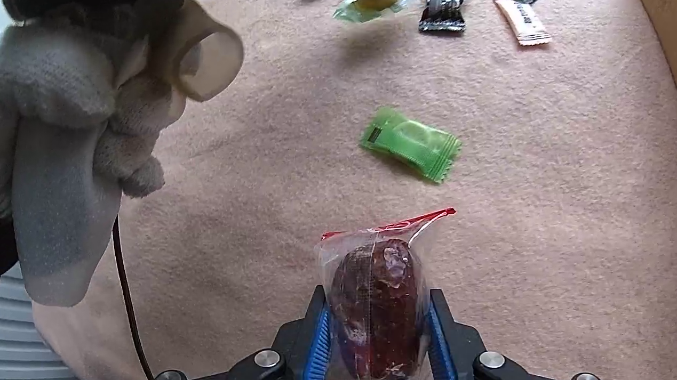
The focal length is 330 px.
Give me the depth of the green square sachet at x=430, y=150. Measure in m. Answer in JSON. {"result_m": 0.160}
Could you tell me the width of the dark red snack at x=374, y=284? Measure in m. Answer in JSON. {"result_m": 0.027}
